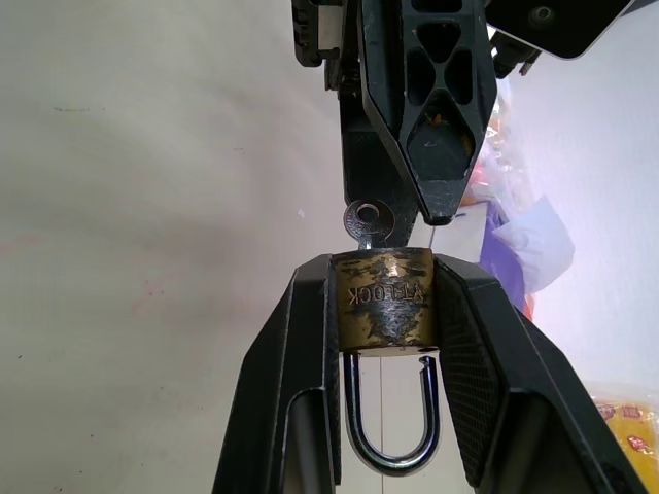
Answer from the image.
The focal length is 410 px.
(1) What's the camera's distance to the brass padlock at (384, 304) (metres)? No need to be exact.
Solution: ~0.09 metres
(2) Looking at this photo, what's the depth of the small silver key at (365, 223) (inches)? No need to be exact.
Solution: ~4 inches
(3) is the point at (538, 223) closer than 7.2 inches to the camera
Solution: no
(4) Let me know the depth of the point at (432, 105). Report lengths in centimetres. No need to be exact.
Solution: ~9 centimetres
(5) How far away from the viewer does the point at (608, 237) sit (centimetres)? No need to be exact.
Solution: ~59 centimetres
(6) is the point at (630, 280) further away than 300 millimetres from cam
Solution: yes
